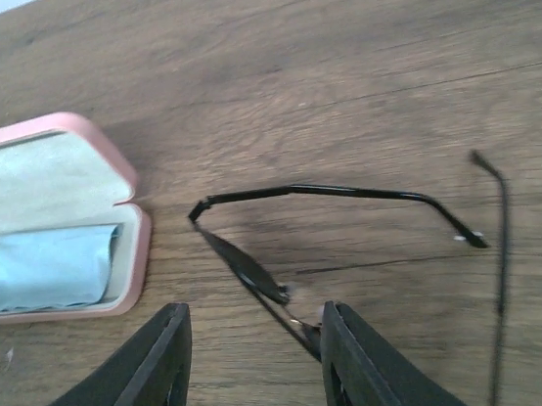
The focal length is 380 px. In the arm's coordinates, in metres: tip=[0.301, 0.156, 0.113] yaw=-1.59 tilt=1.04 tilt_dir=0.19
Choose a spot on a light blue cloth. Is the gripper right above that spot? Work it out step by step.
Light blue cloth: pixel (57, 268)
Where the gripper would land: (328, 375)
Gap right in the picture ≈ -0.167 m
Gap up in the picture ≈ 0.067 m
Picture right, in the arm's axes = (cos(yaw), sin(yaw)) = (cos(-1.59), sin(-1.59)) = (-0.019, -1.000)
Picture up, in the arm's axes = (-sin(yaw), cos(yaw)) = (1.000, -0.019)
Move = gap right × picture right + gap up × picture up = -0.167 × (-0.019, -1.000) + 0.067 × (1.000, -0.019) = (0.070, 0.166) m
Goal = tip + move = (0.301, 0.156) + (0.070, 0.166) = (0.371, 0.322) m
Distance to move = √(0.070² + 0.166²) = 0.180 m
Lined up (within 0.02 m)? 0.180 ≥ 0.02, so no
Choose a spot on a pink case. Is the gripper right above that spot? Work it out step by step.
Pink case: pixel (46, 172)
Where the gripper would land: (328, 375)
Gap right in the picture ≈ -0.161 m
Gap up in the picture ≈ 0.119 m
Picture right, in the arm's axes = (cos(yaw), sin(yaw)) = (cos(-1.59), sin(-1.59)) = (-0.019, -1.000)
Picture up, in the arm's axes = (-sin(yaw), cos(yaw)) = (1.000, -0.019)
Move = gap right × picture right + gap up × picture up = -0.161 × (-0.019, -1.000) + 0.119 × (1.000, -0.019) = (0.122, 0.159) m
Goal = tip + move = (0.301, 0.156) + (0.122, 0.159) = (0.423, 0.315) m
Distance to move = √(0.122² + 0.159²) = 0.200 m
Lined up (within 0.02 m)? 0.200 ≥ 0.02, so no
